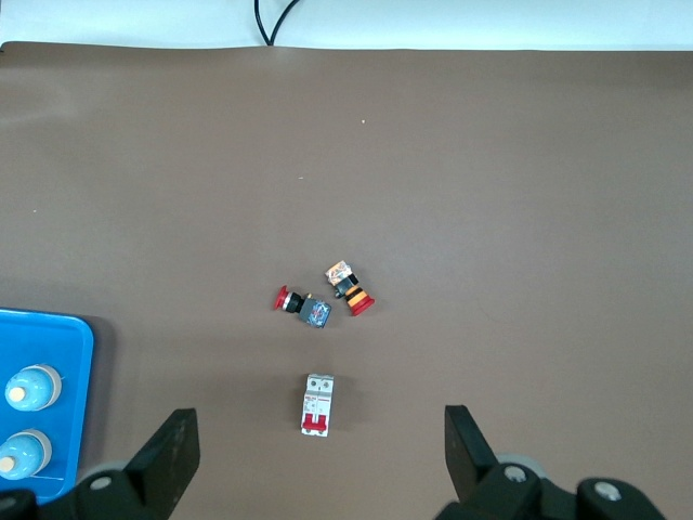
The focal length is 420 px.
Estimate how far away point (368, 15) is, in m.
0.643
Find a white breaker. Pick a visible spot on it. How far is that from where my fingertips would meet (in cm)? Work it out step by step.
Where the fingertips would meet: pixel (321, 414), depth ≈ 16.4 cm
White breaker: pixel (318, 387), depth ≈ 57.1 cm
Forward = object depth − fingertip depth = 57.1 − 16.4 = 40.7 cm
Right of the fingertips ≈ -3.0 cm
Down from the fingertips ≈ 11.1 cm
Distance = √(forward² + right² + down²) = √(40.7² + (-3.0)² + 11.1²) = 42.3 cm
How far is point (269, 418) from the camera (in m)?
0.611
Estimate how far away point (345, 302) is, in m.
0.620
